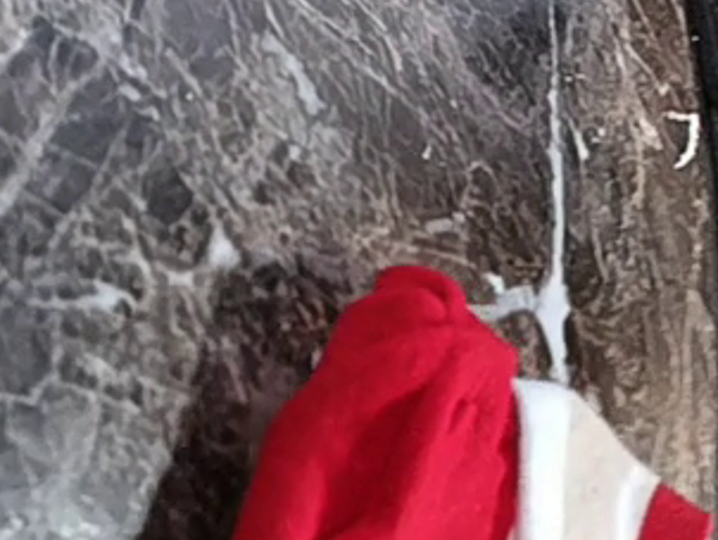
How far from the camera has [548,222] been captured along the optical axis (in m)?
0.191

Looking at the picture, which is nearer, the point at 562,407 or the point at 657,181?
the point at 562,407

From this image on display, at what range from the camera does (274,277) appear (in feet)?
0.396

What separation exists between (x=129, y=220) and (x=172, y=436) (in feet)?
0.094

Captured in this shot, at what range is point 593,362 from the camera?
19.4 cm

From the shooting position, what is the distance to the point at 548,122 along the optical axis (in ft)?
0.675

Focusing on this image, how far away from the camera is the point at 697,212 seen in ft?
0.948

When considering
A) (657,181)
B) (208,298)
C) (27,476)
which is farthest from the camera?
(657,181)

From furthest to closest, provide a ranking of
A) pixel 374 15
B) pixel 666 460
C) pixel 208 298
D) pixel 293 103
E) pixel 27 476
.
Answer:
1. pixel 666 460
2. pixel 374 15
3. pixel 293 103
4. pixel 208 298
5. pixel 27 476

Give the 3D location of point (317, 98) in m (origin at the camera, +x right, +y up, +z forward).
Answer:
(-0.007, 0.029, 0.138)

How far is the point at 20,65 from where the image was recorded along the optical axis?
96 mm

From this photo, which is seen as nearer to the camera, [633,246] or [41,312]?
[41,312]

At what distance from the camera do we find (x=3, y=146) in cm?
9.2

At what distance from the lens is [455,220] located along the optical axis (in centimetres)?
16.1

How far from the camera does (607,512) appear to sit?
148 millimetres

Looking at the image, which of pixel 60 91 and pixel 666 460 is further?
pixel 666 460

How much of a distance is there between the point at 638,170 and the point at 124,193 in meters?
0.190

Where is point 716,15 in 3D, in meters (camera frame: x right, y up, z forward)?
(0.183, 0.125, 0.372)

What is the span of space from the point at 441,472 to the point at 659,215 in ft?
0.585

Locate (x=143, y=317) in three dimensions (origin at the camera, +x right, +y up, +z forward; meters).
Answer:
(-0.028, -0.006, 0.102)

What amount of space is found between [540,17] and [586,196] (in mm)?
53

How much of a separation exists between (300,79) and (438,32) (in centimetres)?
5.2

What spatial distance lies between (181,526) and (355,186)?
66 millimetres
